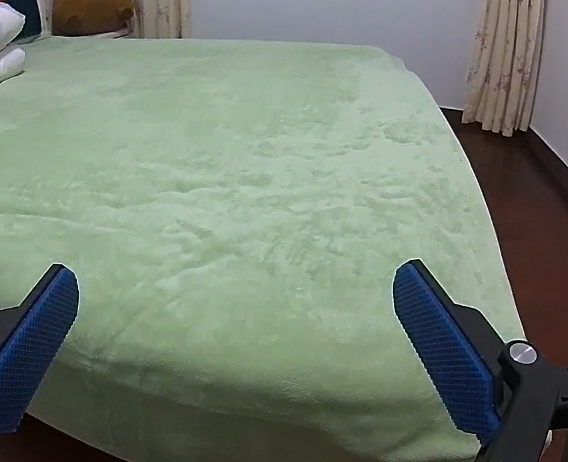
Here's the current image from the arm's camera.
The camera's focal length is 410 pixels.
The depth of the spot at pixel (x=539, y=167) is 194 cm.
Of the spot at pixel (x=353, y=272) and the spot at pixel (x=365, y=422), the camera is closer to the spot at pixel (x=365, y=422).
From the lens, the spot at pixel (x=32, y=430) is about 70 cm away.
In camera coordinates, the green blanket @ (x=169, y=178) has a depth of 61 cm.
The camera's distance to the spot at pixel (x=320, y=23) comes out to 225 cm.
